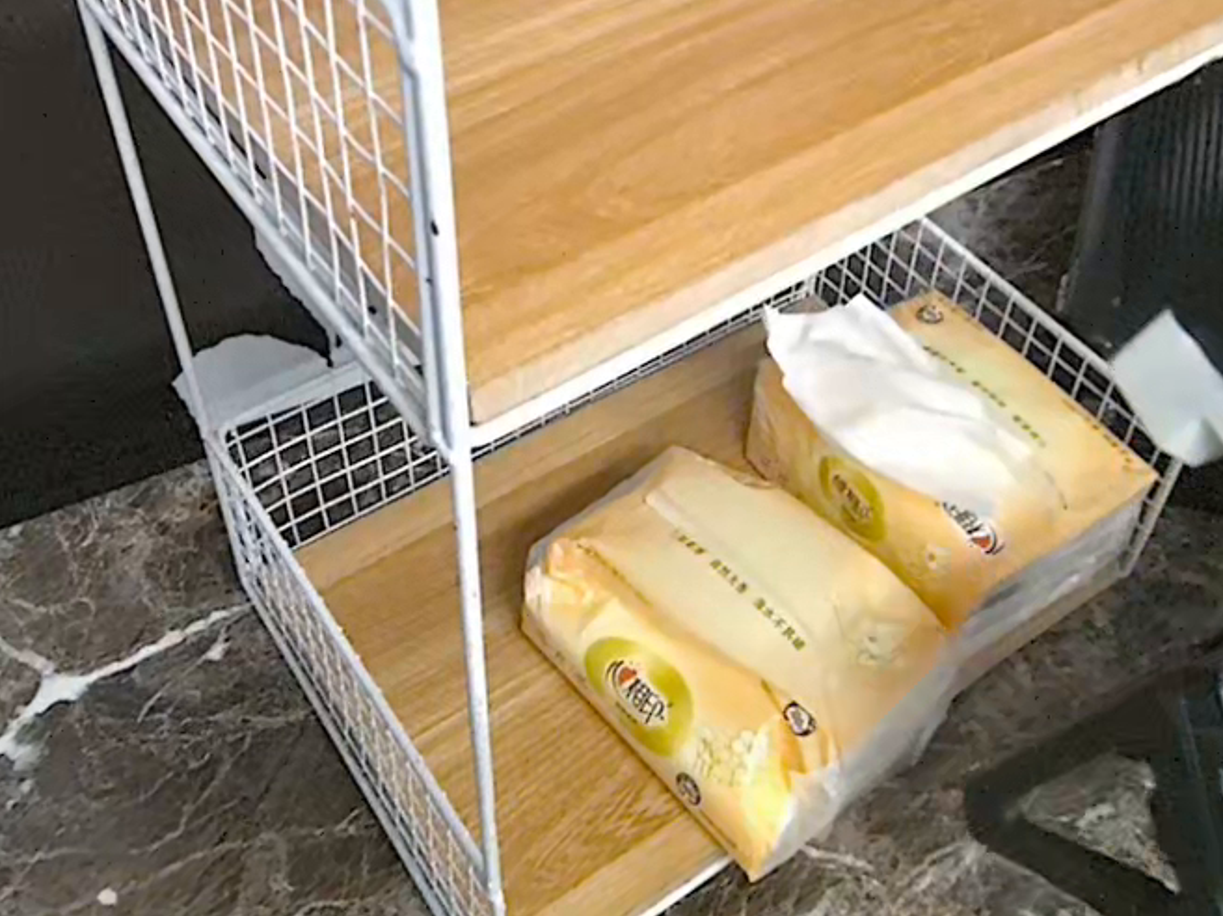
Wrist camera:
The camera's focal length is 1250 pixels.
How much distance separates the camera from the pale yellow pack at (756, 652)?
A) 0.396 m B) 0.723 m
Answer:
A)
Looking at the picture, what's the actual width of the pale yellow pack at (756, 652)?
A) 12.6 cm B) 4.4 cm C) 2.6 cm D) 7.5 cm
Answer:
A)
